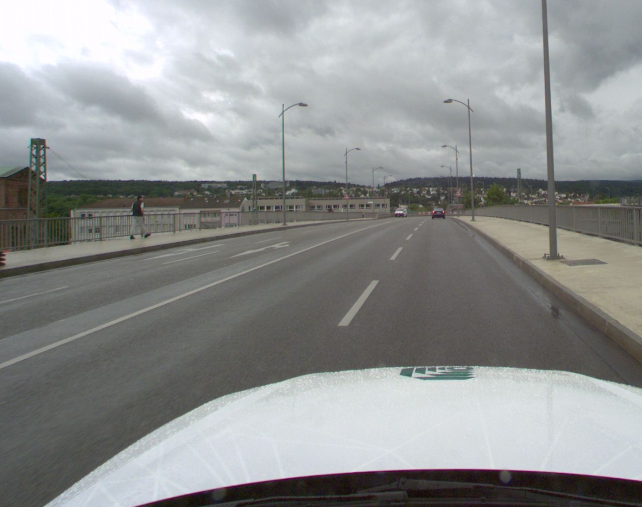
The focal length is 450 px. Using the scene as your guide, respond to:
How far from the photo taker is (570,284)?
265 inches

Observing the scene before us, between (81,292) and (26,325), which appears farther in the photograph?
(81,292)

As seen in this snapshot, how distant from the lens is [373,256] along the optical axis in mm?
12417

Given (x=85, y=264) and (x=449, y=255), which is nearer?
(x=449, y=255)

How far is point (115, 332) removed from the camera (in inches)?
260

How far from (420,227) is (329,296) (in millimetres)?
18096

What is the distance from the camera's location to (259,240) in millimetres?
19515

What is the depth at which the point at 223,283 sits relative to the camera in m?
9.58

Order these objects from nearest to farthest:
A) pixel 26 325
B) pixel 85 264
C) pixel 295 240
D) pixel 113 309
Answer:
1. pixel 26 325
2. pixel 113 309
3. pixel 85 264
4. pixel 295 240

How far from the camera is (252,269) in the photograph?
11125mm

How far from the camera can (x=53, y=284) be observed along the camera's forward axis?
1123cm

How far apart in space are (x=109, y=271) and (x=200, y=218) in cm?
1486

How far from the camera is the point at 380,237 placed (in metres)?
18.4

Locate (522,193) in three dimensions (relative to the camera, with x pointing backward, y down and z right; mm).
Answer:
(-64457, -8896, 31173)

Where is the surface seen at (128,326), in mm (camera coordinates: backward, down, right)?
(-6862, 888, -2399)

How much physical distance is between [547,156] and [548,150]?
134 millimetres

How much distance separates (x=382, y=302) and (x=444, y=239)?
10.5 m

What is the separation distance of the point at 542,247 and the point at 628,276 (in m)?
4.20

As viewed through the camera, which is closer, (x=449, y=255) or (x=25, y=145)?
(x=449, y=255)

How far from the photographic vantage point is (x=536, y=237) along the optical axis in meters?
14.1

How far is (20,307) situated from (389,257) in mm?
7390

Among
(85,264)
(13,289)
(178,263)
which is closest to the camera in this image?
(13,289)

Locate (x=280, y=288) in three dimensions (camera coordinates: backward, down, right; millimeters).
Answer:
(-8704, 599, -630)
